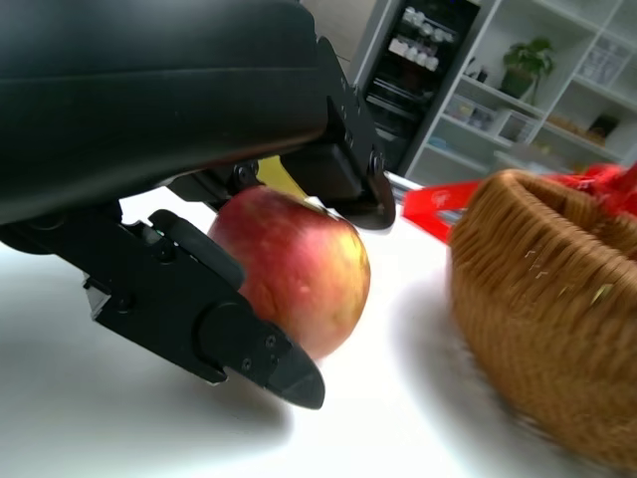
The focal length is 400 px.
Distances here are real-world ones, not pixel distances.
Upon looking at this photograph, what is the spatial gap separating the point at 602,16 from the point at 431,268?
4.043 metres

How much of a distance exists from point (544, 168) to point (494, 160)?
1.932 feet

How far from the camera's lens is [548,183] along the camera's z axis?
0.802ft

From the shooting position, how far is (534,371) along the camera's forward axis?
0.152 metres

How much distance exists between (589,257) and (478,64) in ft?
12.837

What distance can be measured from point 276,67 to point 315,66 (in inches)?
0.60

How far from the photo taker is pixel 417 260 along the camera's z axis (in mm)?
325

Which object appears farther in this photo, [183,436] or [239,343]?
[183,436]

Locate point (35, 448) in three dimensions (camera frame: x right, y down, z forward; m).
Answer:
(-0.080, 0.058, 0.109)

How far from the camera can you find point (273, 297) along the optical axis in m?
0.124

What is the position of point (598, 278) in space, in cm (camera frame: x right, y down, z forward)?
(9.0, 1.3, 12.8)

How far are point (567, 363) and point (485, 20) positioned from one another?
3861mm

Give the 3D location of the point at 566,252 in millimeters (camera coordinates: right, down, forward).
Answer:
(84, 5, 136)

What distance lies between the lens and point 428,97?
138.52 inches

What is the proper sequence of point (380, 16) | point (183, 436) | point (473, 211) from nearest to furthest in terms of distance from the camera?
point (183, 436) < point (473, 211) < point (380, 16)

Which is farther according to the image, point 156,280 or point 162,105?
point 156,280

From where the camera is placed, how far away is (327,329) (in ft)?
0.445

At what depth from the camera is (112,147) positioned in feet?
0.199

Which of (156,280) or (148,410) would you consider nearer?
(156,280)

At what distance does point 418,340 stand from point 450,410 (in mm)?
48

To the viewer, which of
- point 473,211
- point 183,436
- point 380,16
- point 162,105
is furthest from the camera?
point 380,16

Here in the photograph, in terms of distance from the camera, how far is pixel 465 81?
3.506 metres

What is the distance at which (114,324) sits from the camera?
83 millimetres
